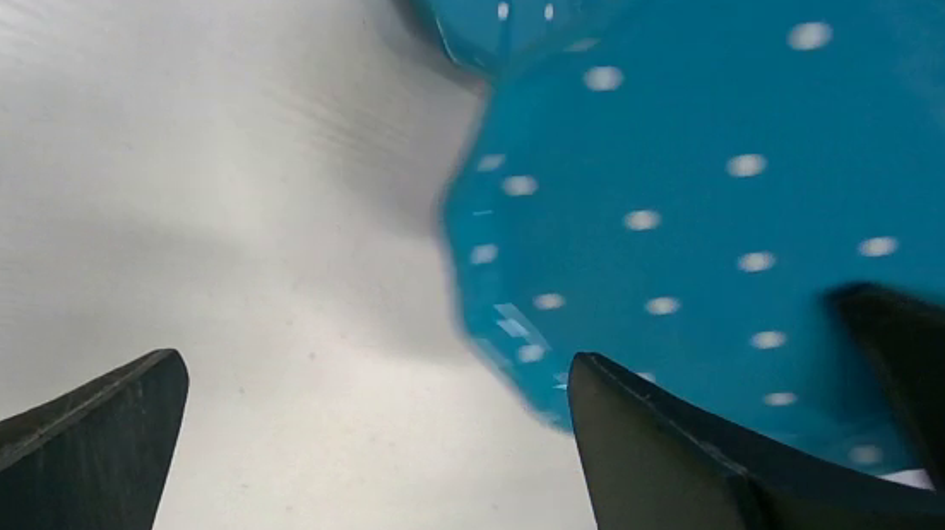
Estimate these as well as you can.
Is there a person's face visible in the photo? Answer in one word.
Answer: No
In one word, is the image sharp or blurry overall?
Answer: Blurry
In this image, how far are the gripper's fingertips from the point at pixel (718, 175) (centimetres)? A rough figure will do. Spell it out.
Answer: Twelve centimetres.
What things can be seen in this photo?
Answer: Blue item with white dots, dark gripper fingers, pale surface
